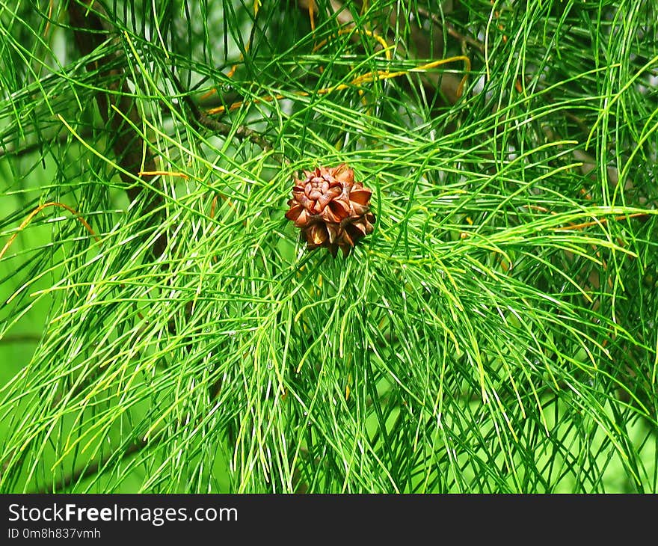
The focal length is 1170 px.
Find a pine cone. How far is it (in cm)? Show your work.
Position in the image: (331, 209)
Endpoints: (307, 170), (354, 244)
Apparent span = √((354 - 307)² + (244 - 170)²) = 88 px
True span ≈ 2.1 cm
Depth = focal length × true span / apparent span = 1170 × 2.1 / 88 = 27.9 cm
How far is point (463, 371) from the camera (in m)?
0.333
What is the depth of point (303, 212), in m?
0.279
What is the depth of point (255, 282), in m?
0.317
